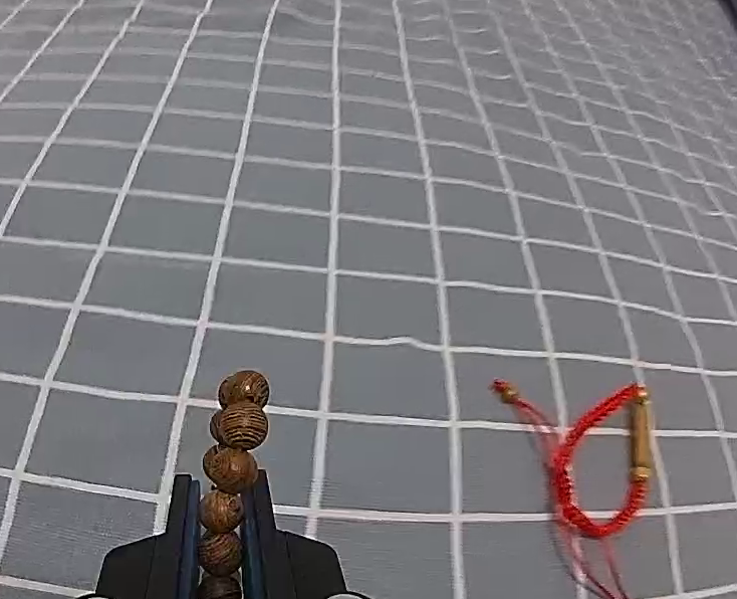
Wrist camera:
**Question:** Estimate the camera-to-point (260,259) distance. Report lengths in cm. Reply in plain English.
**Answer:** It's 26.4 centimeters away.

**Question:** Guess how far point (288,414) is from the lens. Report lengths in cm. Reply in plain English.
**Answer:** Maybe 21.6 centimeters.

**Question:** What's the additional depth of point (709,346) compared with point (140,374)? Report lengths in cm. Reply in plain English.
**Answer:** I'd say 9.4 centimeters.

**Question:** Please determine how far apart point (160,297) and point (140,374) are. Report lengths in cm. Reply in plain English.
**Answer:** Approximately 3.8 centimeters.

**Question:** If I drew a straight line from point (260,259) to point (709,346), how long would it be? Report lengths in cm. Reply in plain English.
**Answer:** Straight line: 24.4 centimeters.

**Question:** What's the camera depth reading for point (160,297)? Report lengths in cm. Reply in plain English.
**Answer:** Somewhere near 23.6 centimeters.

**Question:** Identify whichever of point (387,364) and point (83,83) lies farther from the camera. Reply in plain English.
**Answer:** Point (83,83) is further.

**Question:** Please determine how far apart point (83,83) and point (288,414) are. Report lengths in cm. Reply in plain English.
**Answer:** I'd say 25.0 centimeters.

